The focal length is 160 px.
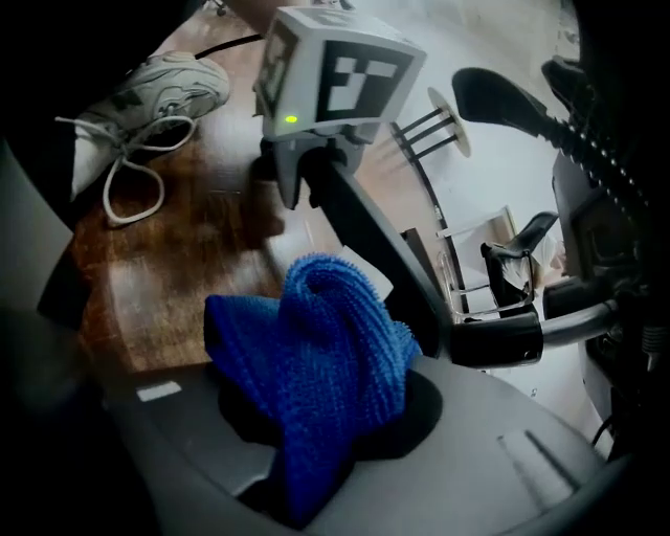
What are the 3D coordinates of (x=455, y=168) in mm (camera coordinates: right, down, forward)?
(1692, -1340, 1661)

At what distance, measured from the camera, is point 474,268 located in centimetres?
185.5

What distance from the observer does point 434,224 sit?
1.514 meters

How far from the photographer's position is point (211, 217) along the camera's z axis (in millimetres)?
157

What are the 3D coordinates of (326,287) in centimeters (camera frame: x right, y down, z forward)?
(-0.4, 1.1, 7.5)

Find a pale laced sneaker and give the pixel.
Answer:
(158, 89)

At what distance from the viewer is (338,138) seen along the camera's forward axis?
128 mm

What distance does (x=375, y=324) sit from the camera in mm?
63

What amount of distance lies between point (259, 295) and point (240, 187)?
0.153 m

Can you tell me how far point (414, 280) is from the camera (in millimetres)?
122

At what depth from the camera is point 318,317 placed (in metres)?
0.066

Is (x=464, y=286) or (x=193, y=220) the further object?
(x=464, y=286)

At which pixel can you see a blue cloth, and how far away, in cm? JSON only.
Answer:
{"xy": [315, 361], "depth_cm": 6.0}

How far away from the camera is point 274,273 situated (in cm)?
19.9

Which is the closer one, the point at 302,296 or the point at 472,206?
the point at 302,296

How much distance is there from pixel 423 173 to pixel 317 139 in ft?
8.364

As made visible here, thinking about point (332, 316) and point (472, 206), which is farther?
point (472, 206)

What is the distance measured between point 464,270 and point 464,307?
588mm

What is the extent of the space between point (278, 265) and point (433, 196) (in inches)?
99.66
